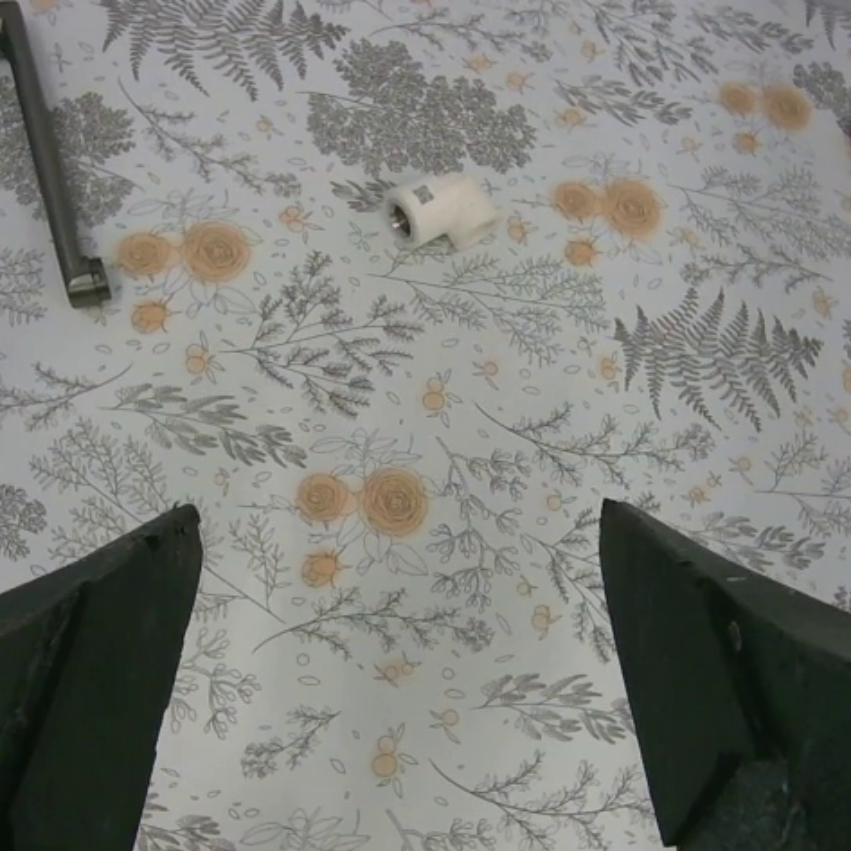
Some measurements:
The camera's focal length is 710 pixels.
how long is the loose white elbow located at [438, 211]
0.062 m
The dark lever handle located at [42, 153] to the loose white elbow located at [438, 211], how far?
0.224 m
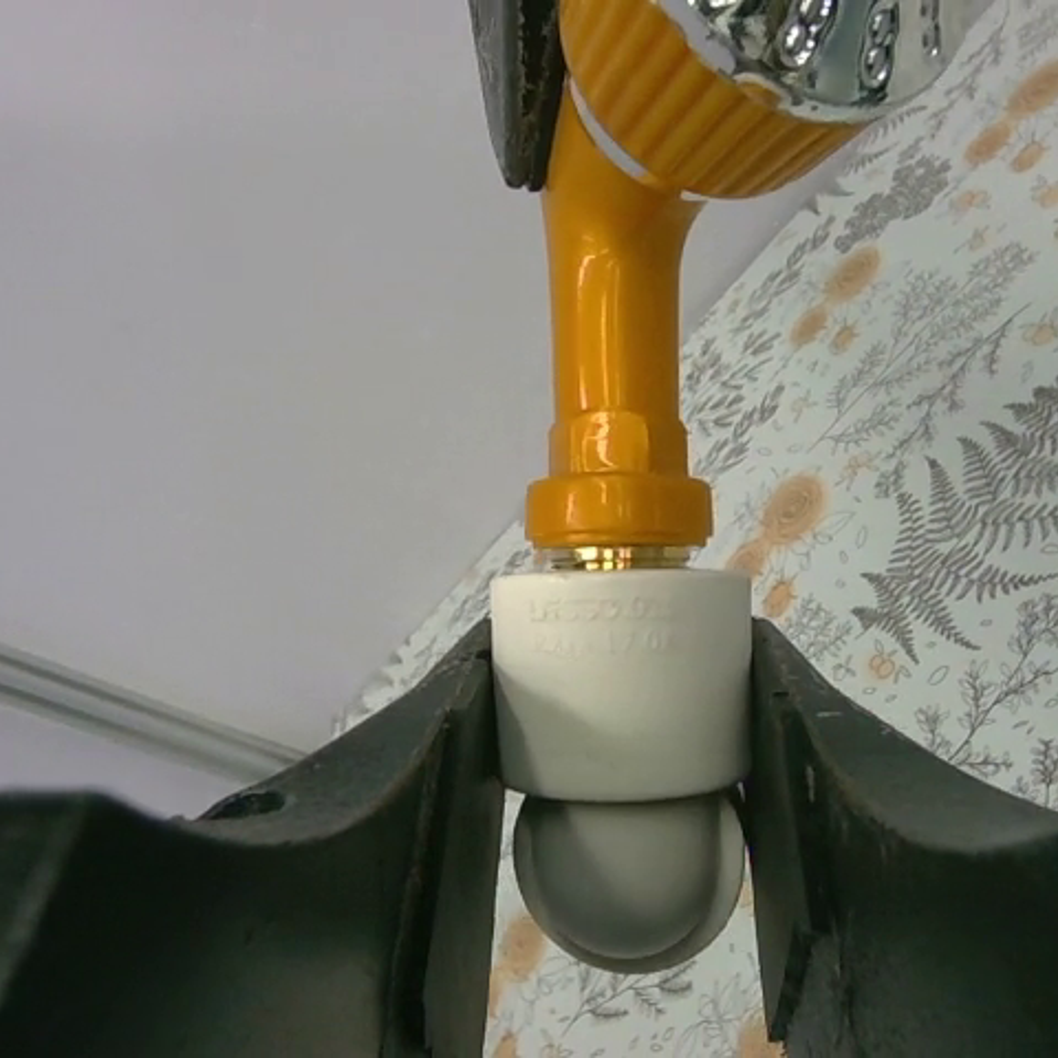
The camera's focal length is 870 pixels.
how long is the white end fitting located at [620, 673]
0.054 m
The chrome-capped knob located at [807, 45] to the white end fitting located at [620, 673], how far?
0.075 m
